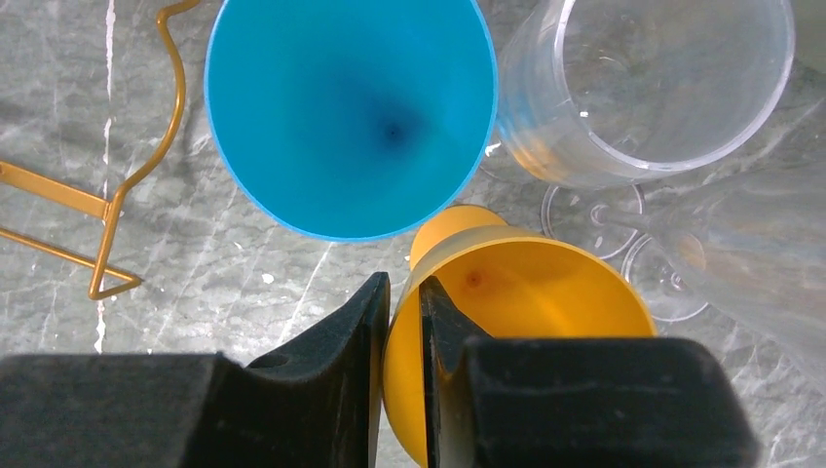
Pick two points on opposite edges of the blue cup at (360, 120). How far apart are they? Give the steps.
Actual span ≈ 7.8 cm
Edges: (209, 120), (492, 120)
Span in the image = 492 − 209 = 283 px
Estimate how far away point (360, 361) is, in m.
0.086
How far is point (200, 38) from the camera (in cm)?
27.0
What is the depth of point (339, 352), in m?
0.077
